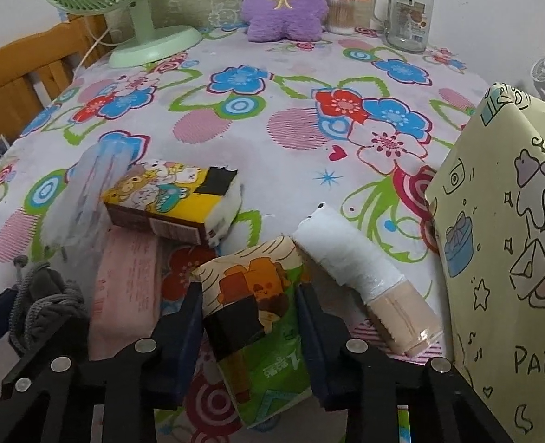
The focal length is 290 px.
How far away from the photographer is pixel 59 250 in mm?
162

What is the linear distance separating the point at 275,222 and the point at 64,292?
12.9 cm

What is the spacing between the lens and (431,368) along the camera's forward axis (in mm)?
66

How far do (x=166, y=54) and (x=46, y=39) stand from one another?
38.7cm

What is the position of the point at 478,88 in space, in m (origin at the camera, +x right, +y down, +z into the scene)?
(0.315, -0.196, 0.313)

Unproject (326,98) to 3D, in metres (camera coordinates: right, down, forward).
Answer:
(0.055, -0.123, 0.265)

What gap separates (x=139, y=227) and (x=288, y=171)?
10.7cm

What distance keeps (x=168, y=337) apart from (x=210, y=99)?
0.823 feet

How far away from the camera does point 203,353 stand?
12.5 cm

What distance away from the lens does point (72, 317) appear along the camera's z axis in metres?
0.11

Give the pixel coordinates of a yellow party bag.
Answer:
(532,273)

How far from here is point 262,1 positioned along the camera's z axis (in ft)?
1.12

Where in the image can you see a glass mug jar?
(409, 13)

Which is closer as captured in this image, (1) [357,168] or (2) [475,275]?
(2) [475,275]

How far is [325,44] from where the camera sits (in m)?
0.38

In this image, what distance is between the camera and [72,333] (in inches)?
4.18

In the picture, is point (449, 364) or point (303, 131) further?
point (303, 131)

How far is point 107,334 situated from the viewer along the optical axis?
4.80 inches

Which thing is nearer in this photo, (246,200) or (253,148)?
(246,200)
